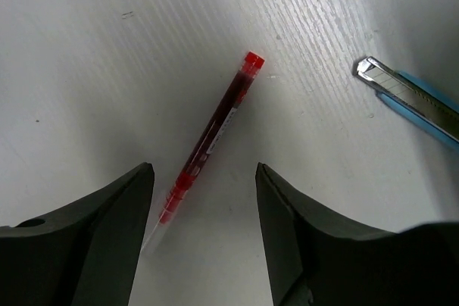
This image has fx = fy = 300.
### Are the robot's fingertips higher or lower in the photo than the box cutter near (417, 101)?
The robot's fingertips are lower in the photo.

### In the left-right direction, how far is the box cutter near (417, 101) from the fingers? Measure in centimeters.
Probably 10.7cm right.

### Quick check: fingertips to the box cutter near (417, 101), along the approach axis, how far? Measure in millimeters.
I'd say 27mm.

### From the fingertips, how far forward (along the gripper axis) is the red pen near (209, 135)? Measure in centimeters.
2.3cm forward.

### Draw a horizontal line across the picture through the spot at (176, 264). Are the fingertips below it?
No.

